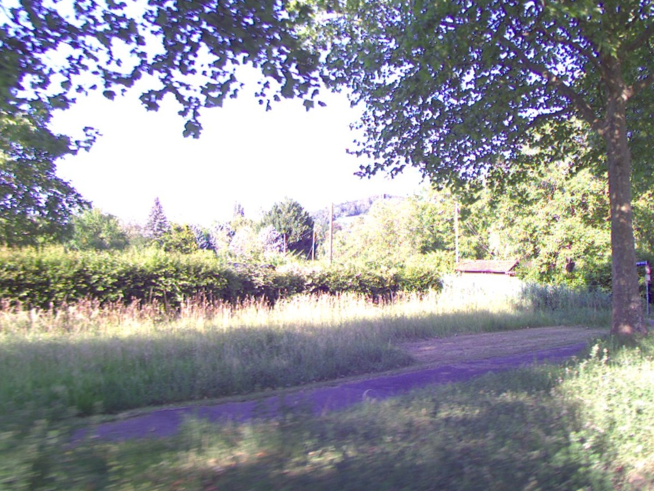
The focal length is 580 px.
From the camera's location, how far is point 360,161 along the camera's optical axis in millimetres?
14373

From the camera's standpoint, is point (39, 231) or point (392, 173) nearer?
point (392, 173)

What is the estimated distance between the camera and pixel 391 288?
31.5 m

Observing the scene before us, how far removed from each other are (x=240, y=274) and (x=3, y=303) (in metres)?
9.14

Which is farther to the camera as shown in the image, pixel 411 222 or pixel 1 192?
pixel 411 222

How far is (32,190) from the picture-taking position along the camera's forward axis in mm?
22825

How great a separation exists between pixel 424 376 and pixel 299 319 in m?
5.81

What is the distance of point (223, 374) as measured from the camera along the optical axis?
40.8ft

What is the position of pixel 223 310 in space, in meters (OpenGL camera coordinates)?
(-4.00, -2.41, -22.32)

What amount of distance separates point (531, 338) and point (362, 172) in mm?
10993

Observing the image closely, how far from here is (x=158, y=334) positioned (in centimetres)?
1678

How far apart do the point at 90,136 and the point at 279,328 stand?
420 inches

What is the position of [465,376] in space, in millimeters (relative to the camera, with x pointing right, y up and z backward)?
(3330, -3007, -13722)

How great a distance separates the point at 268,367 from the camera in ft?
44.7

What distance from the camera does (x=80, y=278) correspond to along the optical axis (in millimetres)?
17855

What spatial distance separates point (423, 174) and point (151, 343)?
26.9 feet

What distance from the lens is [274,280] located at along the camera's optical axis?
24.9 metres

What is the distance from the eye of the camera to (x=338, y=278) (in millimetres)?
27529

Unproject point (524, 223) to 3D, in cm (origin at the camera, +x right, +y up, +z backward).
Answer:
(1390, 143, -4083)

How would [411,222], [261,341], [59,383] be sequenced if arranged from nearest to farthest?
1. [59,383]
2. [261,341]
3. [411,222]

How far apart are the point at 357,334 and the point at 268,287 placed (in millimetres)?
7147

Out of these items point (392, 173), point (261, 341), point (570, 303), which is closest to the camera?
point (392, 173)

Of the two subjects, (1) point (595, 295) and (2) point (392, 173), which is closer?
(2) point (392, 173)
